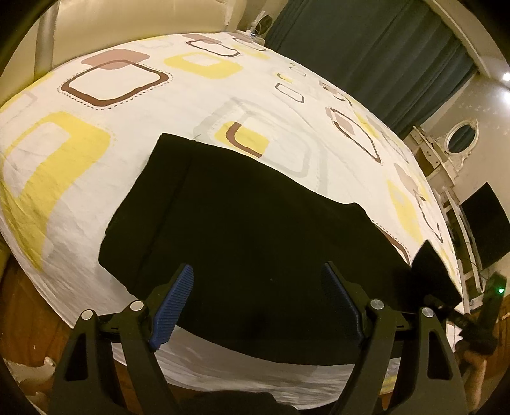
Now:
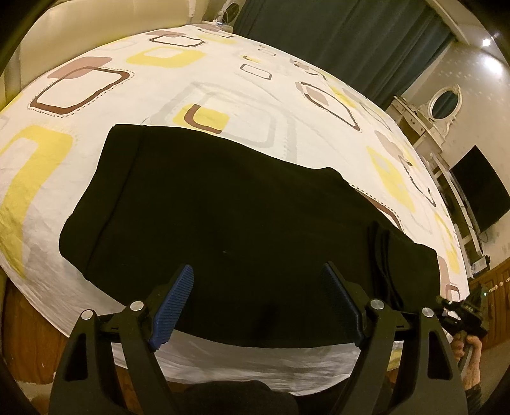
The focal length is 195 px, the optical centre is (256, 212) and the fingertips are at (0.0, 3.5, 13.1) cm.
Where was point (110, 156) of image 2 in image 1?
[157, 167]
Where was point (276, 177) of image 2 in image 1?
[311, 209]
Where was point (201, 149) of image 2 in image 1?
[250, 175]
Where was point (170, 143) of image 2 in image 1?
[220, 165]
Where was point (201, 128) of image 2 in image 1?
[244, 150]
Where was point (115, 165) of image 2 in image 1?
[162, 179]
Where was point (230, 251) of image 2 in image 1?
[274, 279]
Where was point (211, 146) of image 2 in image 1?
[259, 173]
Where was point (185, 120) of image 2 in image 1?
[226, 138]
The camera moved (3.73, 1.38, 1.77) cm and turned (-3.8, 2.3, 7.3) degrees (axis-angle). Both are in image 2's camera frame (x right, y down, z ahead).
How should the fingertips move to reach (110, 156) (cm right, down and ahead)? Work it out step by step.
In image 1: (157, 167)
Lens distortion: too large to triangulate
Depth ≈ 15.6 cm
Right of the camera ≈ -15.3 cm
Down from the camera ≈ -5.9 cm
From the fingertips = (right, down, depth) − fingertips = (-15.3, -5.9, 15.6) − (0.0, 3.5, 13.1) = (-15.3, -9.4, 2.5) cm
Would closing now pinch that exact spot? no
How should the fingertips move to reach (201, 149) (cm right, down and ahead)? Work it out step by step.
In image 1: (250, 175)
Lens distortion: too large to triangulate
Depth ≈ 19.7 cm
Right of the camera ≈ -5.9 cm
Down from the camera ≈ -6.8 cm
From the fingertips = (right, down, depth) − fingertips = (-5.9, -6.8, 19.7) − (0.0, 3.5, 13.1) = (-5.9, -10.3, 6.6) cm
Would closing now pinch that exact spot? no
